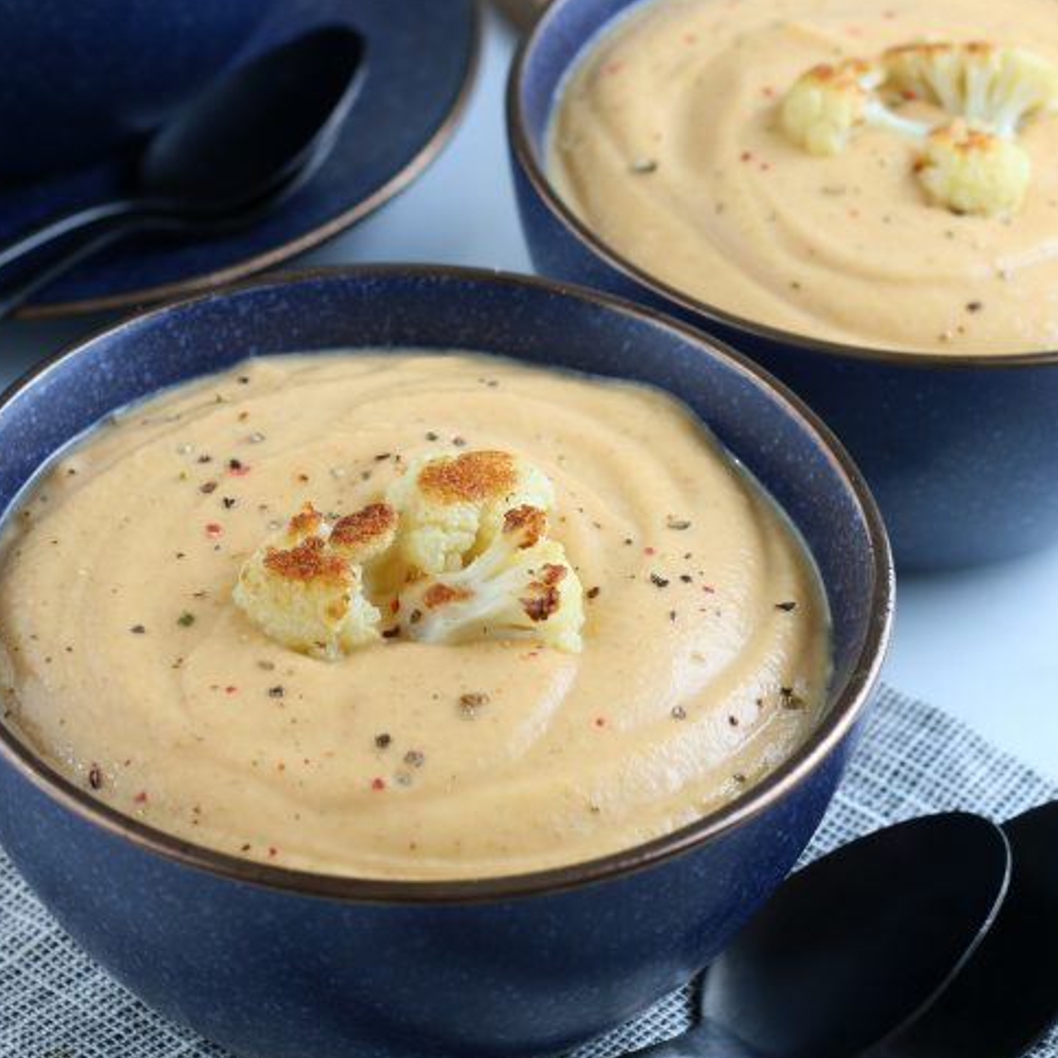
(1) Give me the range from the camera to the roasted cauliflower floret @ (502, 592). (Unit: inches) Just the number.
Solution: 25.1
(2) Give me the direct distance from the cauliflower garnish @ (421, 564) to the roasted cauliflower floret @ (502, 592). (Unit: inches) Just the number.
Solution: 0.7
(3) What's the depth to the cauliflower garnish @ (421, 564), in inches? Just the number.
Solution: 25.6
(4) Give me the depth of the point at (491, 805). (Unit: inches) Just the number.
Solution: 24.0
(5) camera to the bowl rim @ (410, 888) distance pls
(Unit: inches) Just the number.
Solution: 23.0
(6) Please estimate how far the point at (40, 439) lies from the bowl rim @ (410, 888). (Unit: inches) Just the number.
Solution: 5.5
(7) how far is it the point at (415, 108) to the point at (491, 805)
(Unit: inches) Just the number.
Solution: 11.8
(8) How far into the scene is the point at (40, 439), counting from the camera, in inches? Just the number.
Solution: 27.1
